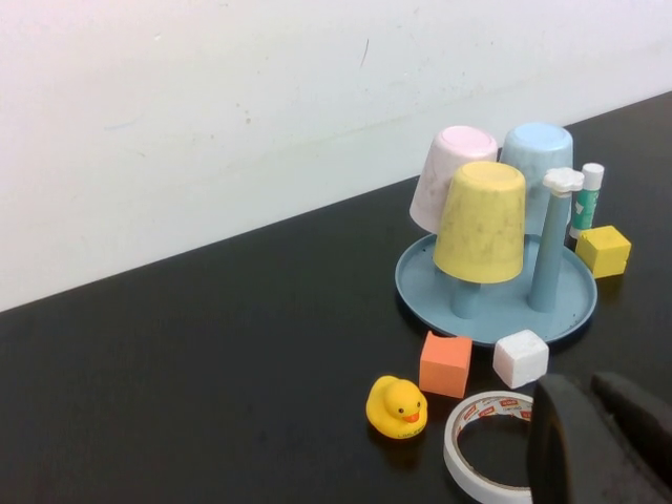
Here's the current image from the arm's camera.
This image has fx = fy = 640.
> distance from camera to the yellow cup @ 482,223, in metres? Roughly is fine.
Close to 0.52 m.
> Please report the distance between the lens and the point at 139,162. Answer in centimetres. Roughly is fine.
It's about 64 cm away.
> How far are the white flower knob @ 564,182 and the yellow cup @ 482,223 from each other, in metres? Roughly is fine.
Just about 0.08 m.
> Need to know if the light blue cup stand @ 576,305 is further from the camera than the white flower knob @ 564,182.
yes
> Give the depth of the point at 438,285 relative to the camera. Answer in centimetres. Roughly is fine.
66 cm or so.
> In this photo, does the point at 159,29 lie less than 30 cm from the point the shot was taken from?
no
